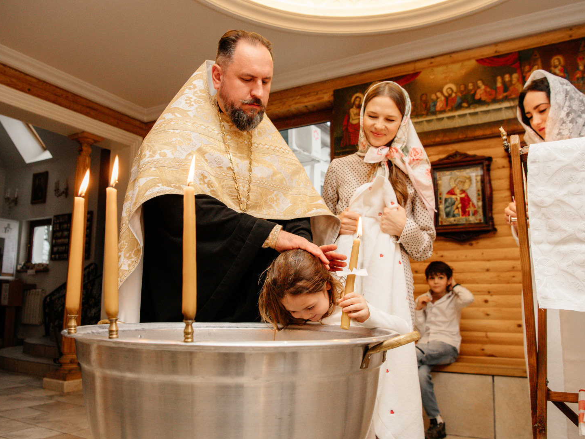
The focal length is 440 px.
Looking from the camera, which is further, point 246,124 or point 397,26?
point 397,26

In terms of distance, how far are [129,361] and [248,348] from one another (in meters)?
0.18

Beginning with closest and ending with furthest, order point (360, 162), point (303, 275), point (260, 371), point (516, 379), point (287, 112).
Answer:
point (260, 371)
point (303, 275)
point (360, 162)
point (516, 379)
point (287, 112)

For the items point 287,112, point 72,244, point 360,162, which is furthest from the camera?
point 287,112

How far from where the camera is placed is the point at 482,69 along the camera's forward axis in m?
4.30

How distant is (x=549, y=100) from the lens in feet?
7.69

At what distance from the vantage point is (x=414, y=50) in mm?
4637

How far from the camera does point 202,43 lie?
4710 millimetres

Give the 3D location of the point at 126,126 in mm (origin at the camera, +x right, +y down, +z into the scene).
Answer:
(-2344, -1311, 6214)

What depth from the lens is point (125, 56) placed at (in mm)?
4937

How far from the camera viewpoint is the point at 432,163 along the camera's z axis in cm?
442

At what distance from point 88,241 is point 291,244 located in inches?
275

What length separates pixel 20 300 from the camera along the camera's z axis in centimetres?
888

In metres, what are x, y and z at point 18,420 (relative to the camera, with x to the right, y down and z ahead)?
(-2.26, 1.66, 3.64)

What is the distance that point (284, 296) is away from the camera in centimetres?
130

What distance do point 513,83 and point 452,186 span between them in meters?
1.10

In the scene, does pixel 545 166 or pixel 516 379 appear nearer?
pixel 545 166

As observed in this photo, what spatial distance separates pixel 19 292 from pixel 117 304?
981 cm

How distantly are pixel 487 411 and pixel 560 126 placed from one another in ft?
7.53

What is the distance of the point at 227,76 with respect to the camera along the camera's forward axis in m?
1.61

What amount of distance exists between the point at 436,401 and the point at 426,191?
6.89 ft

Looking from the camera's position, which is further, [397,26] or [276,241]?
[397,26]

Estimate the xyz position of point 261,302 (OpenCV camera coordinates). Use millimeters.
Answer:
(-96, 260, 1377)
